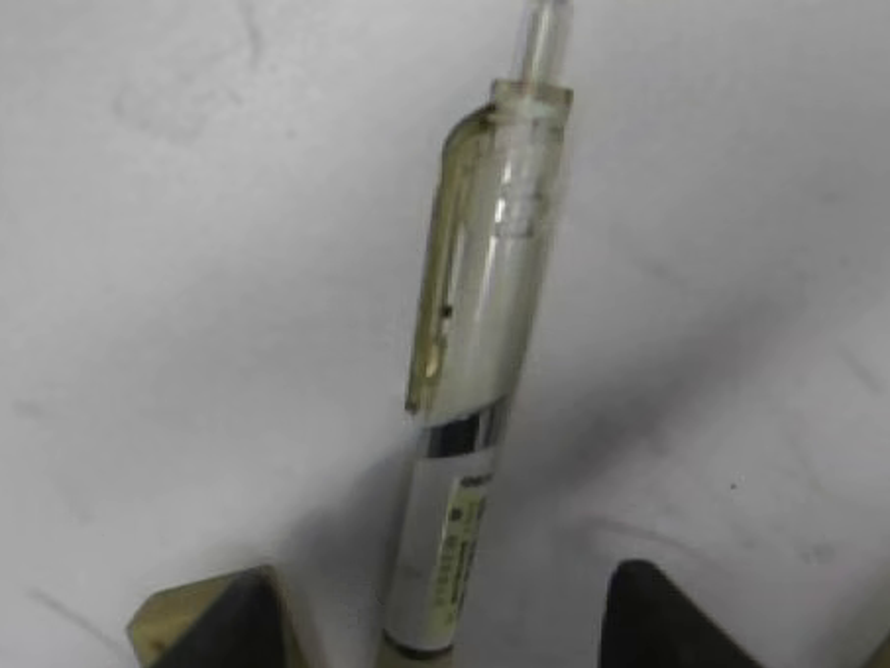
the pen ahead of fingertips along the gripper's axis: 33 millimeters
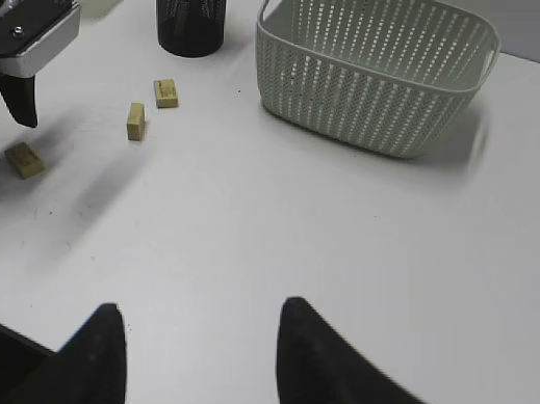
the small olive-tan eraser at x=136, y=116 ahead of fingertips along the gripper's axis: 384 millimeters
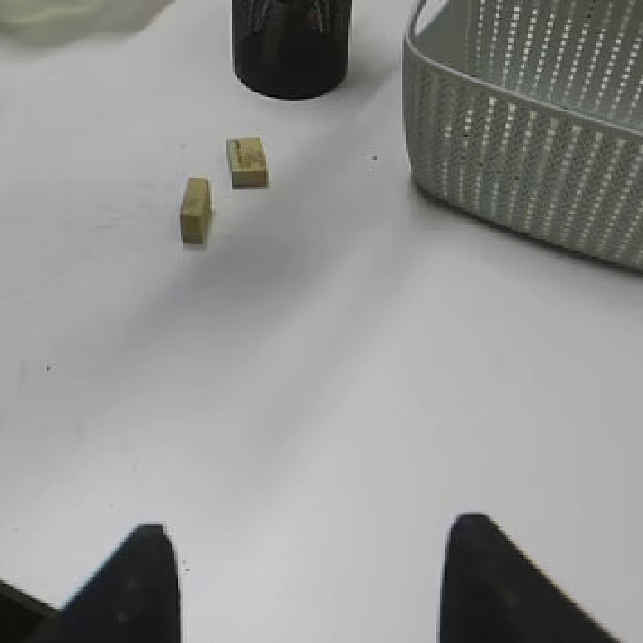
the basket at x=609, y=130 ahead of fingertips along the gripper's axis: 332 millimeters
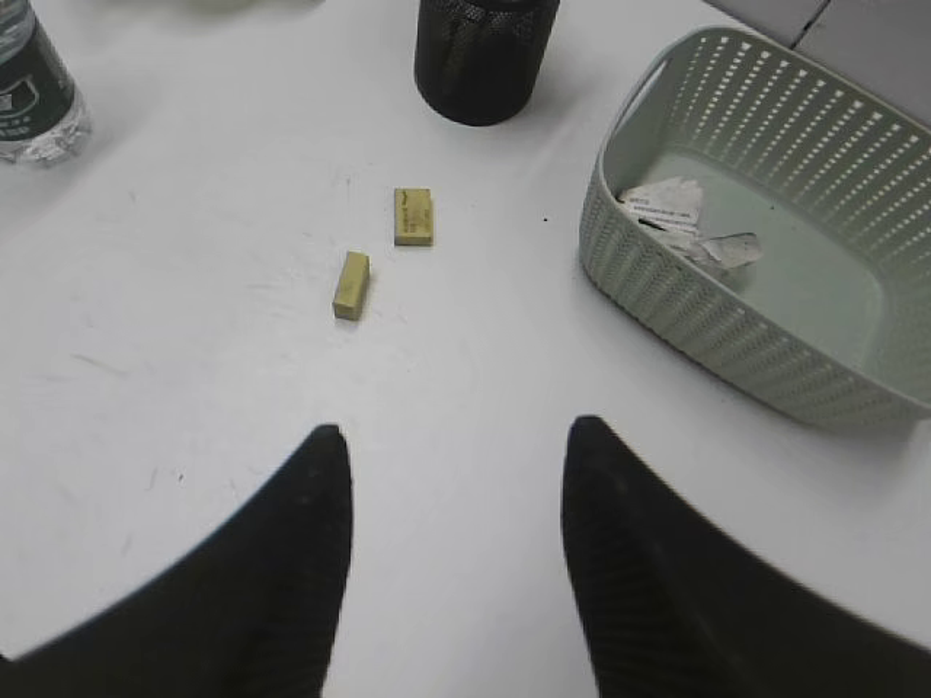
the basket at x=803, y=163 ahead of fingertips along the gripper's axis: 319 millimeters
